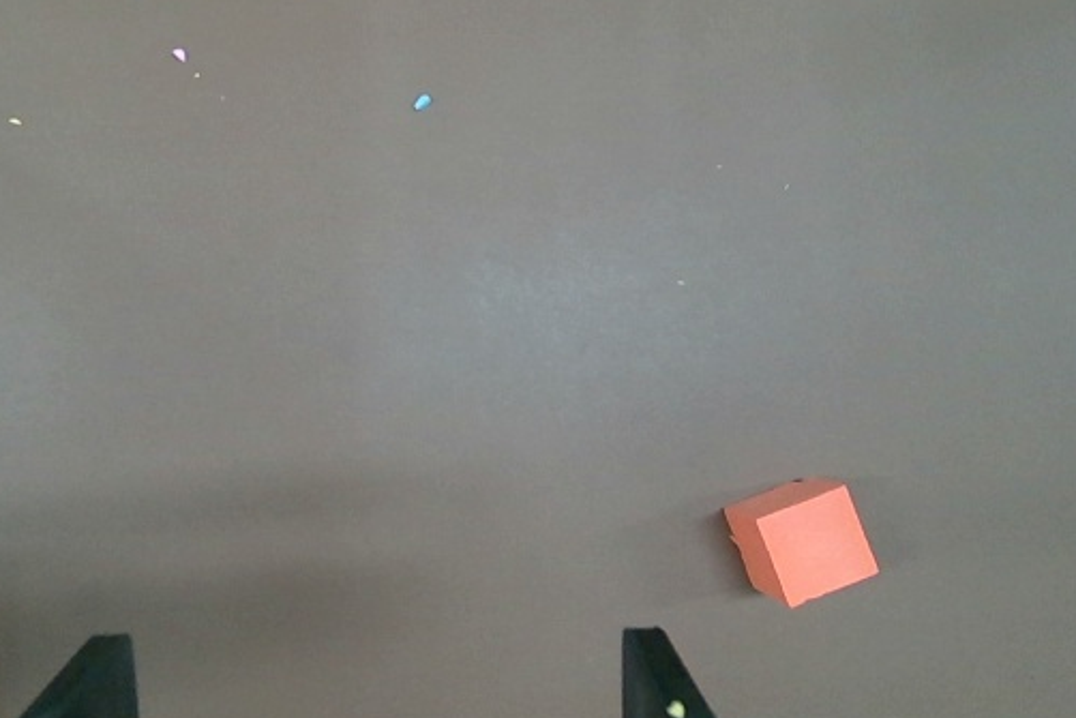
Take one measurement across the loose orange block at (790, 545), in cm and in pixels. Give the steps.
Physical size ≈ 7.6 cm
Endpoints: (745, 563), (859, 518)
Size in the image = sqrt((859 - 745)^2 + (563 - 518)^2) = 123 px
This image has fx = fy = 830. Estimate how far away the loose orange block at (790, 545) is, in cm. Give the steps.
Depth = focal length * physical size / size in the image = 830 * 7.6 / 123 = 51.3 cm
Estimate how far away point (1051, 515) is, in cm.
57.4
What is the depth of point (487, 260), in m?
0.582
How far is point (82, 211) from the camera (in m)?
0.583
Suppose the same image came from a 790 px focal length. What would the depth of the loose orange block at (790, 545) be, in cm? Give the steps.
Depth = focal length * physical size / size in the image = 790 * 7.6 / 123 = 48.8 cm
